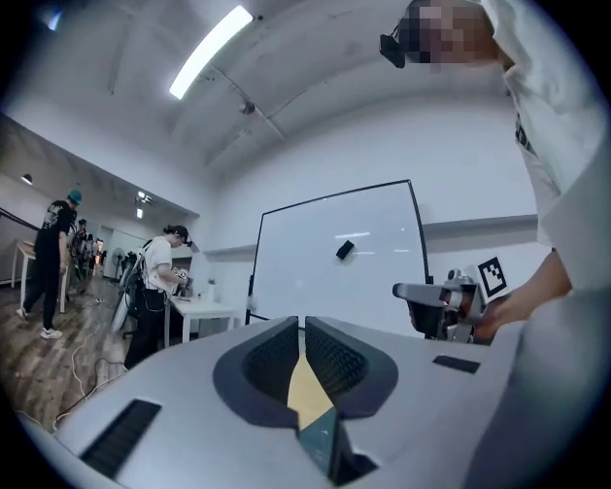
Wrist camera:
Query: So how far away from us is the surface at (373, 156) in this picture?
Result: About 114.4 cm
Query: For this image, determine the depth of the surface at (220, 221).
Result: About 224.9 cm
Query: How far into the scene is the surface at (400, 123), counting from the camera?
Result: About 107.7 cm
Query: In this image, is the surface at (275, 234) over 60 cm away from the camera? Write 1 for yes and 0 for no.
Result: 1
